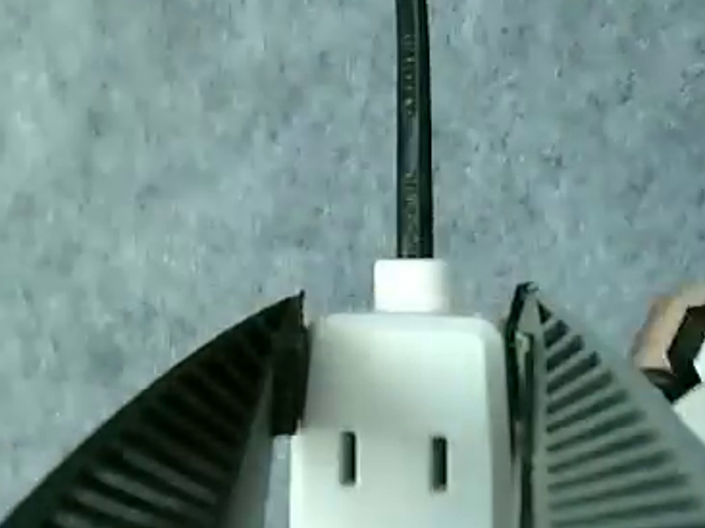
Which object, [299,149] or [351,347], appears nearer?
[351,347]

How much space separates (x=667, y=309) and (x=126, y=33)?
0.14 meters

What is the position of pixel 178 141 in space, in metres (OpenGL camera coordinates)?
(-0.040, 0.028, -0.198)

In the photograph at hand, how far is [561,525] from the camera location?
0.09 metres

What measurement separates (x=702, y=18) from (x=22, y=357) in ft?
0.59

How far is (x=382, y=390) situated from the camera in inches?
4.83

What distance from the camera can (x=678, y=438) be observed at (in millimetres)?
98

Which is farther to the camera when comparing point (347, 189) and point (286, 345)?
point (347, 189)

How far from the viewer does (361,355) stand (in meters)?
0.12

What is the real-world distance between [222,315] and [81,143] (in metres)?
0.05

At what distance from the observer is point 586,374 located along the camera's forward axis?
11.1 centimetres

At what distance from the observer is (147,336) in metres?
0.22

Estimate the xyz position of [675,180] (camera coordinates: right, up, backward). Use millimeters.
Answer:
(70, 18, -186)

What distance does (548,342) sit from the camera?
0.12m

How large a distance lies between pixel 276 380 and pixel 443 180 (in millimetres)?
88

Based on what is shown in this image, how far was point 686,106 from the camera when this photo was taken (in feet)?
0.59

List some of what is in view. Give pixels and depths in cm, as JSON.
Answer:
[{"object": "white plastic outlet strip", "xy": [401, 476], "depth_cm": 12.1}]

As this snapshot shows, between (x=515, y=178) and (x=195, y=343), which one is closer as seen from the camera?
(x=515, y=178)
